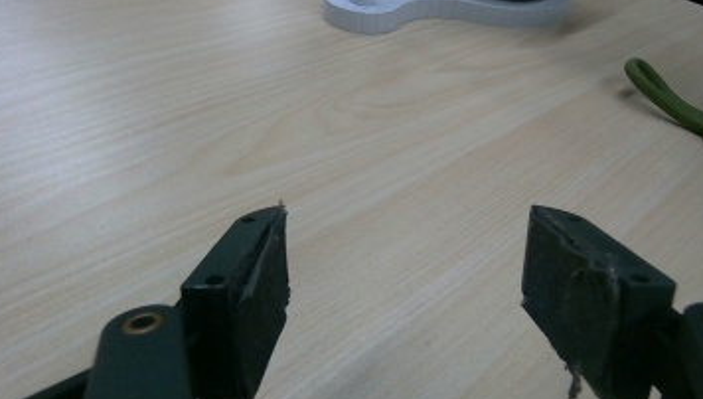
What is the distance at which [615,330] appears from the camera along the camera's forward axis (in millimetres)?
66

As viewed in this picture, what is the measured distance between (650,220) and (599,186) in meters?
0.028

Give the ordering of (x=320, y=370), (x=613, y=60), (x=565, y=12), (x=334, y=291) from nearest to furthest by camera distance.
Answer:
(x=320, y=370)
(x=334, y=291)
(x=613, y=60)
(x=565, y=12)

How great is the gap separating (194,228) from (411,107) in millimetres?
140

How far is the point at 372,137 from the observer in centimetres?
22.4

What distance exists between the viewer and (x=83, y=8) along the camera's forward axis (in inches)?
11.86

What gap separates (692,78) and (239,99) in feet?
1.072

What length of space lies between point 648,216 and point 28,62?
0.338 m

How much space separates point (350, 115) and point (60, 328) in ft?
0.525

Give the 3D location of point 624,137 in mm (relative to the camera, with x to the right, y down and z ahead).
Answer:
(163, -37, 247)

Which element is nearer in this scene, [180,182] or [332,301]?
[332,301]

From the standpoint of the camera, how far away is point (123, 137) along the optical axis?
0.205 metres

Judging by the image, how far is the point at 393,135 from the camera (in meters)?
0.226

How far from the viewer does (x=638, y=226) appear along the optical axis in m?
0.194

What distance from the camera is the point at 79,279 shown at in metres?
0.148

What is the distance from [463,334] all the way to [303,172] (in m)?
0.100

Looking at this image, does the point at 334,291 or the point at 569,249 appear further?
the point at 334,291

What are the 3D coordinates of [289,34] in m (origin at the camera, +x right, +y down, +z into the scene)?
(-0.043, -0.114, 0.299)

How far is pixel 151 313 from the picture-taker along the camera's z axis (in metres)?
0.068

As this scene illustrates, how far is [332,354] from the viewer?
0.137 meters

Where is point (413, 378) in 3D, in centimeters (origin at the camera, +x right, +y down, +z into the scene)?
(2.0, 5.7, 13.4)

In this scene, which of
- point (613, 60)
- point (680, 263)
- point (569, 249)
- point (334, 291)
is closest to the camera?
point (569, 249)

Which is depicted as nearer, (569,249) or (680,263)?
(569,249)
